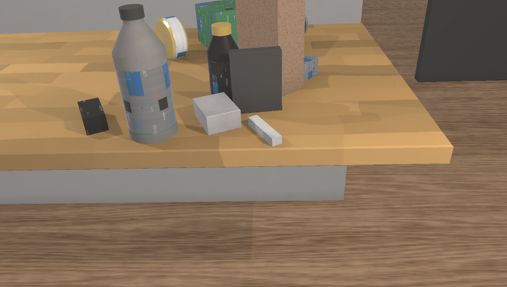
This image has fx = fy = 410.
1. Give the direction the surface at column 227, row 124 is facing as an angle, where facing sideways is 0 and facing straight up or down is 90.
Around 0 degrees.
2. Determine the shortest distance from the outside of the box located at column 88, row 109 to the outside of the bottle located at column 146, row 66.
Around 3.5 cm.
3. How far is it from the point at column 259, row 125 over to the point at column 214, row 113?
Around 6.5 cm.
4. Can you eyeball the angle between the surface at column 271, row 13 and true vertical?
Around 0 degrees.
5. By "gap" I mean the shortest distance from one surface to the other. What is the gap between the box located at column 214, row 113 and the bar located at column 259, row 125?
Around 1.2 cm.
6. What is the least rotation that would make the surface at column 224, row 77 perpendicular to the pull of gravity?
Around 90 degrees.
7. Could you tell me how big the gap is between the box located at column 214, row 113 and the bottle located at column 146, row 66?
Around 3.4 cm.
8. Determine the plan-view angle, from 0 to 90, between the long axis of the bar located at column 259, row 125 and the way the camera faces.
Around 26 degrees.
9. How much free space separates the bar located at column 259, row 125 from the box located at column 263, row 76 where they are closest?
Around 3.1 cm.
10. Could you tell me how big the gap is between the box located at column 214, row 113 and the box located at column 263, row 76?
Around 0.5 cm.
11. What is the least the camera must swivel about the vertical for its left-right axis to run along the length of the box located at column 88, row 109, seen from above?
Around 64 degrees.
